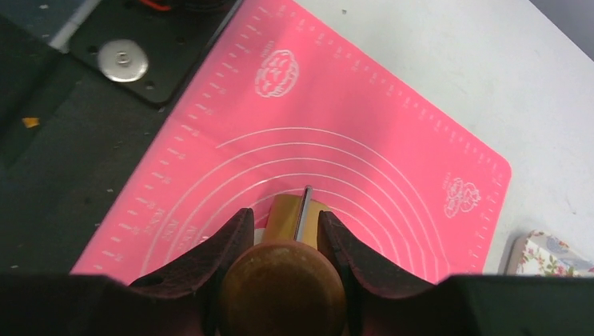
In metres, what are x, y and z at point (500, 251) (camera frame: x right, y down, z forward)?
(0.197, 0.081, 0.334)

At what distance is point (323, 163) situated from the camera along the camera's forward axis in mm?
279

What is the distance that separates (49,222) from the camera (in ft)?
0.68

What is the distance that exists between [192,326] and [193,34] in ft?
0.76

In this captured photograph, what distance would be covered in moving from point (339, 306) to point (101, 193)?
195 mm

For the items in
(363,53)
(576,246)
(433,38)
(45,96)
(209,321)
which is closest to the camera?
(209,321)

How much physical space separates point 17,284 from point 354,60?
302 mm

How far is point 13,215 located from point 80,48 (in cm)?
11.1

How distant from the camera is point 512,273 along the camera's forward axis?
0.33 m

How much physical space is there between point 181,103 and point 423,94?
217 millimetres

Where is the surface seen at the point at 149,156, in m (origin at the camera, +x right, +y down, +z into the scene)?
(-0.100, -0.008, 0.233)

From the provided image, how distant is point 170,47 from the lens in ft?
0.80

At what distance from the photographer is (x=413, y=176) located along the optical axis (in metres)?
0.31

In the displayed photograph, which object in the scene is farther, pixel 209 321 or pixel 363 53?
pixel 363 53

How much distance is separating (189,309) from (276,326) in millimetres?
24

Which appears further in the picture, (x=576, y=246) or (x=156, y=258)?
(x=576, y=246)

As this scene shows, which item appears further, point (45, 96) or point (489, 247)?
point (489, 247)

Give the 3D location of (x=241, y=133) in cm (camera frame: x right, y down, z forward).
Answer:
(-4.2, -2.6, 25.9)

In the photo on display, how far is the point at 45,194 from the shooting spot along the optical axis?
0.680 ft

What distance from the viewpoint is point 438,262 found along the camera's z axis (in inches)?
12.02

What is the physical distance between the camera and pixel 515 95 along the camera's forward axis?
373 mm

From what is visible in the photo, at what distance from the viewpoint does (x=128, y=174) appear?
227mm

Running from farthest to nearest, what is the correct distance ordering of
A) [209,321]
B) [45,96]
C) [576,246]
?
[576,246], [45,96], [209,321]
